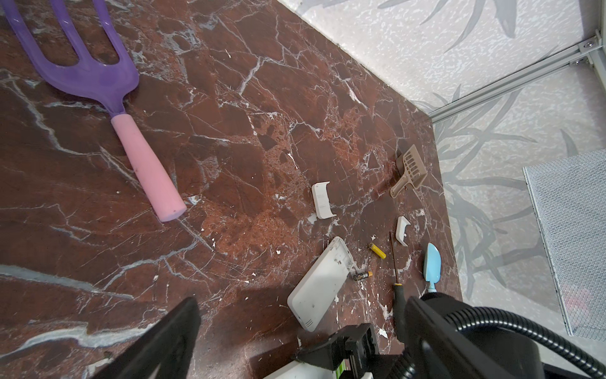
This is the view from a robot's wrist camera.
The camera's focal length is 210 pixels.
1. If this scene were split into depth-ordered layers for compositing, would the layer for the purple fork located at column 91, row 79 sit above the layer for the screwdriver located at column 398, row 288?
yes
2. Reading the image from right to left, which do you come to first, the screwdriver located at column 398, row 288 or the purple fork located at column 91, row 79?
the screwdriver
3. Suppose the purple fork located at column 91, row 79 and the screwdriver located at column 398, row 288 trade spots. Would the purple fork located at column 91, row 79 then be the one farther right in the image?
yes
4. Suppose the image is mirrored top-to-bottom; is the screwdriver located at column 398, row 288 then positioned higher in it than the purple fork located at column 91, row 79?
yes
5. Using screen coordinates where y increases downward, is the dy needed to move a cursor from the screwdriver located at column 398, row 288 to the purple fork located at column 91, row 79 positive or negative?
negative
